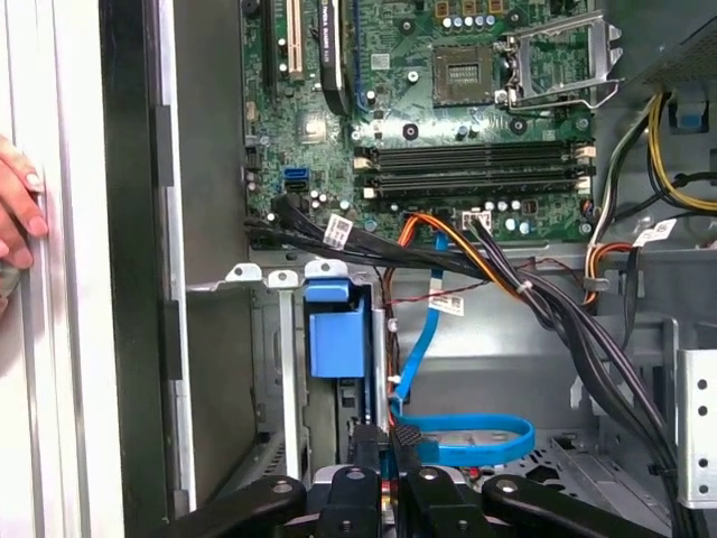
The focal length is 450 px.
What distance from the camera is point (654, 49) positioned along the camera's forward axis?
0.246 meters

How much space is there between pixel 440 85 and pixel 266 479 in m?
0.287

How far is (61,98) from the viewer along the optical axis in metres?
0.358

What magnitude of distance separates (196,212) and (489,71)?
0.224m

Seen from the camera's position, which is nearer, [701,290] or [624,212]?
[701,290]

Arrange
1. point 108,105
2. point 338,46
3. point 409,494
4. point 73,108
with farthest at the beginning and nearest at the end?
point 73,108
point 338,46
point 108,105
point 409,494

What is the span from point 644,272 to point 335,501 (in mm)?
230

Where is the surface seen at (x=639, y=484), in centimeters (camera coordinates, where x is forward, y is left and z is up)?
(26.4, -17.0, -12.7)

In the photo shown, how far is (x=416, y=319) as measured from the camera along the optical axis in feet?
1.107

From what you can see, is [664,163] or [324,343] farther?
[664,163]

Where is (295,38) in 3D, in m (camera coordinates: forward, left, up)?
(0.310, 0.043, 0.165)

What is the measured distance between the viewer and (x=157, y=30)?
175mm

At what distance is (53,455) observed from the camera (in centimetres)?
36.4

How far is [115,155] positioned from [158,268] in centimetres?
4.6

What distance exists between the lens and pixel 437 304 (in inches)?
10.62

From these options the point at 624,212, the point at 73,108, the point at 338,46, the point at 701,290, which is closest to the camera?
the point at 701,290

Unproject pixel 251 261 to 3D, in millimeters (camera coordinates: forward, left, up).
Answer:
(333, 78, 9)

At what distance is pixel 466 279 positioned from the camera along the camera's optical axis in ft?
1.059

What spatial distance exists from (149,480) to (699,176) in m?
0.382

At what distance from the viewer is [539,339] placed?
1.088 ft

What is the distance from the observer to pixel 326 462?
188 millimetres

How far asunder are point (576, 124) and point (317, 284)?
238mm

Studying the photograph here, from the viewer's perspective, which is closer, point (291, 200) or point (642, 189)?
point (291, 200)
